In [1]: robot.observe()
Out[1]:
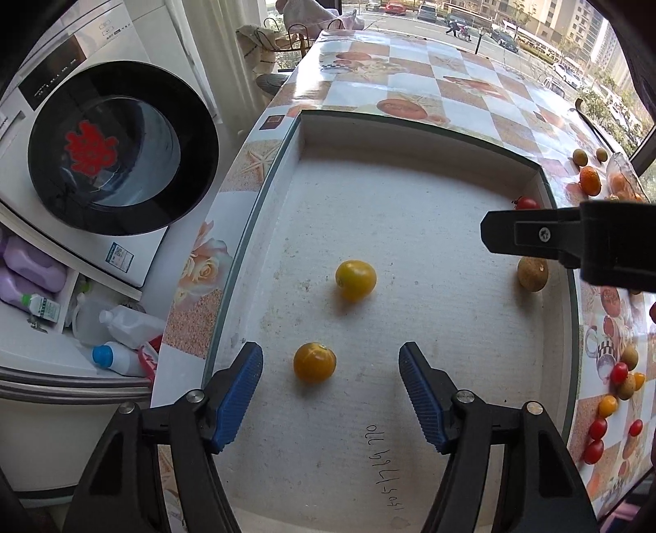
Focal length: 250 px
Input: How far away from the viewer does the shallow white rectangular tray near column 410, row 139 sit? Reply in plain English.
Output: Approximately 16.8 cm.
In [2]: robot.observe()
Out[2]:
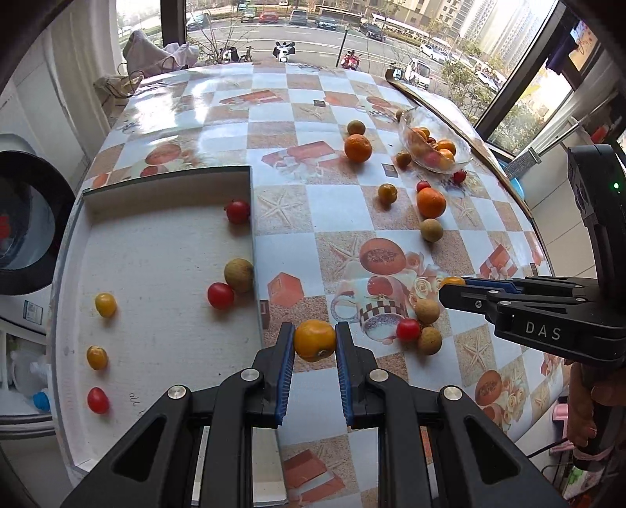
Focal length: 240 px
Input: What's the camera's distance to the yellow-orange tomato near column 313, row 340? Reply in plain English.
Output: I'd estimate 11.0 cm.
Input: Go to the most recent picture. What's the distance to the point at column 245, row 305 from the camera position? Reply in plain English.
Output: It's roughly 19.2 cm from the lens.
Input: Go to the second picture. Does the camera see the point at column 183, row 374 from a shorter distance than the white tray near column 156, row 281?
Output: Yes.
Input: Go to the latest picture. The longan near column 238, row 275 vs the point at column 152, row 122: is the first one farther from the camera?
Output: No.
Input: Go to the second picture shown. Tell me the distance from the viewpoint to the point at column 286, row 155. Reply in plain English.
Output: Close to 27.1 cm.
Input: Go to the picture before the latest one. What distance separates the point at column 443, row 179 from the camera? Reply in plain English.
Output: 17.3 cm.
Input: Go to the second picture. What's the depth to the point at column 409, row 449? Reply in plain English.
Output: It's roughly 4.5 cm from the lens.
